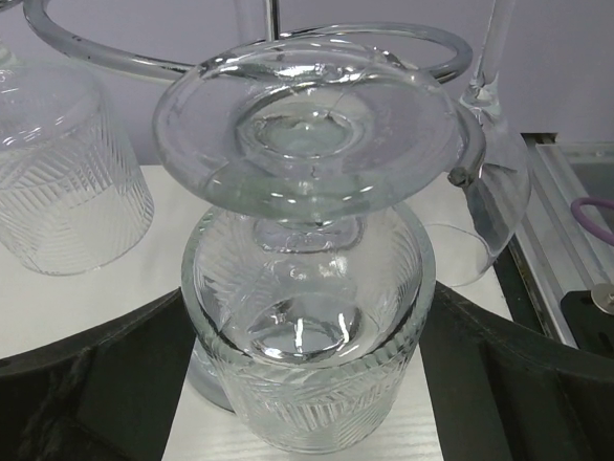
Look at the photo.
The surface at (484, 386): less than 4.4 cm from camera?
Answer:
No.
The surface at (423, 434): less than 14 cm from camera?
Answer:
No.
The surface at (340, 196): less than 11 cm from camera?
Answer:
Yes.
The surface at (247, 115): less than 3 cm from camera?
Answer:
No.
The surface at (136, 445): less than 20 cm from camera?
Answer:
Yes.
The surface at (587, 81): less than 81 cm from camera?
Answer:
Yes.
